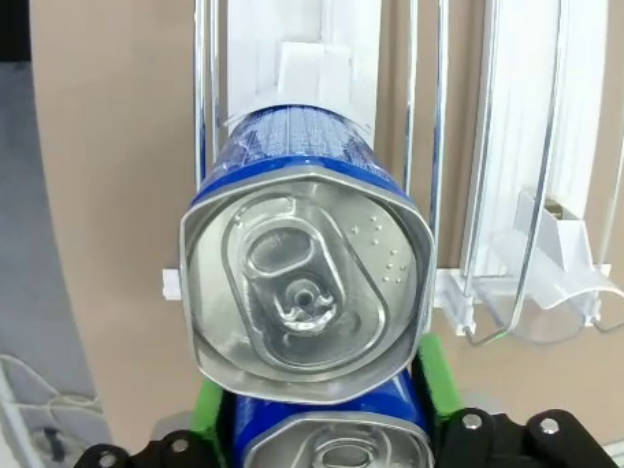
1. The white stopper located at (552, 247) or point (231, 349): which one is nearer the camera?
a. the white stopper located at (552, 247)
b. point (231, 349)
b. point (231, 349)
2. Estimate the distance between the camera and point (71, 164).
a. 31.0cm
b. 15.6cm
c. 22.0cm
d. 43.8cm
c. 22.0cm
3. point (329, 91) vs point (39, 210), which is further away
a. point (39, 210)
b. point (329, 91)
a. point (39, 210)
4. Could you tell me how far apart the white stopper located at (552, 247) and the dispenser located at (524, 82) really are?
a. 7.7cm
b. 15.7cm
a. 7.7cm
